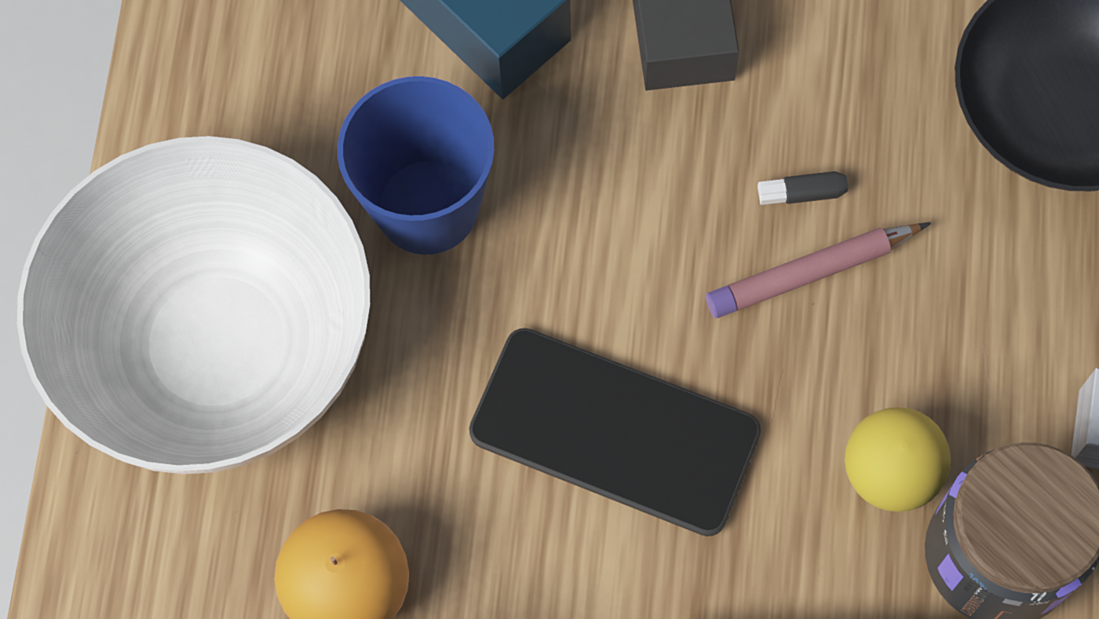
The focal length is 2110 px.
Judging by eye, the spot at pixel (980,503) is 1.07 m from the camera.
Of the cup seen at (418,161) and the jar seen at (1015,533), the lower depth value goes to the jar.
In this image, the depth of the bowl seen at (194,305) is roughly 1.21 m.
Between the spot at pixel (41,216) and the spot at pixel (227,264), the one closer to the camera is the spot at pixel (227,264).
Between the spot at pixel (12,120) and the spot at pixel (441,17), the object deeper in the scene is the spot at pixel (12,120).
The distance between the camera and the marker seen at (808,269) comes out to 1.20 m.
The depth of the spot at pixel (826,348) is 1.20 m.
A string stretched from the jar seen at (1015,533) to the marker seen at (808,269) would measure 0.21 m.
